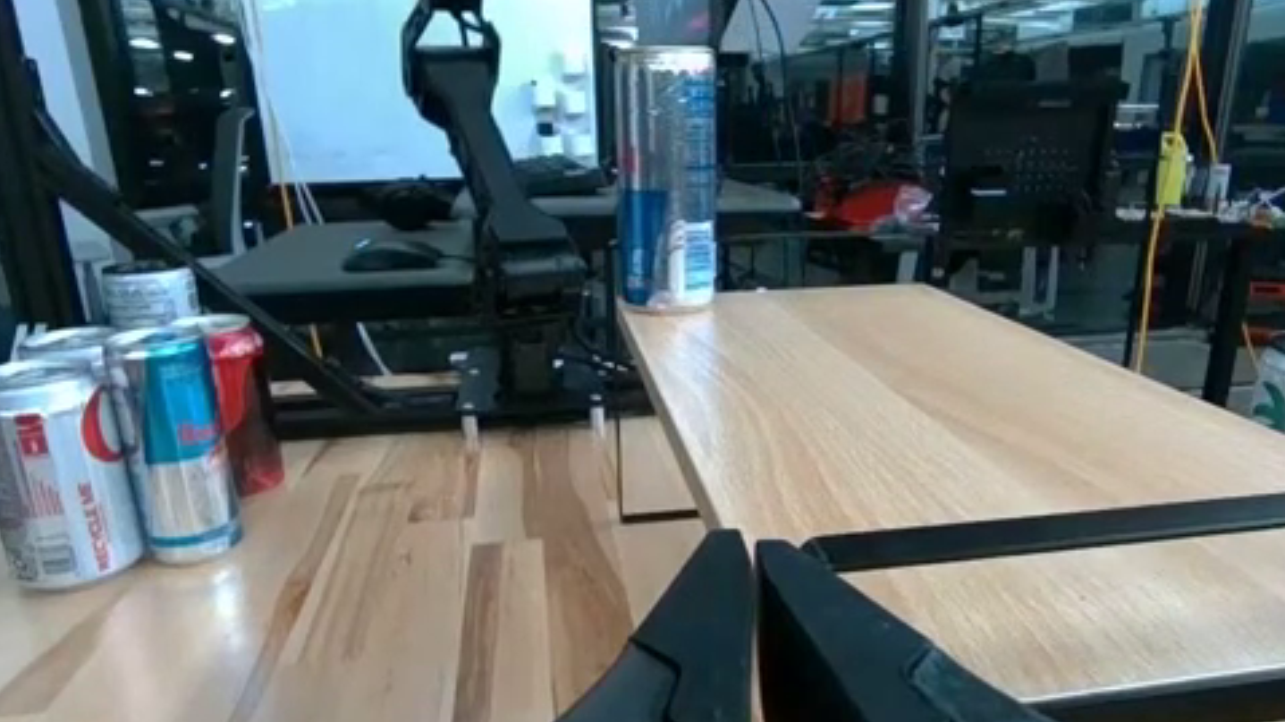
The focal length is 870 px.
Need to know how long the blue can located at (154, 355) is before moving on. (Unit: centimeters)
Approximately 14.0 cm.
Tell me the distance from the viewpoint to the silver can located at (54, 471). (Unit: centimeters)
About 46.3 cm from the camera.
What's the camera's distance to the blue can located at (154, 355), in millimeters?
Somewhere near 494 mm.
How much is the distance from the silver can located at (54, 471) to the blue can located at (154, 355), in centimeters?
It comes to 7.9 cm.
